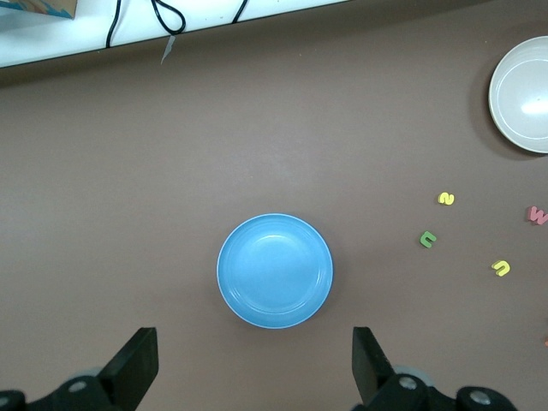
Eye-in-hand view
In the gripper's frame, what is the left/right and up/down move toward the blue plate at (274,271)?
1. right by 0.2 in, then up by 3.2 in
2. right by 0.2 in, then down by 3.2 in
2
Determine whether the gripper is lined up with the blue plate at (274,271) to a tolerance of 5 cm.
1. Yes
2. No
2
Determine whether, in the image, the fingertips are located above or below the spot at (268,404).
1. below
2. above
2
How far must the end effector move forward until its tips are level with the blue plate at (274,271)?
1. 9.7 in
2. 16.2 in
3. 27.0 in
2
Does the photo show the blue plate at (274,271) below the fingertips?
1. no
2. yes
1
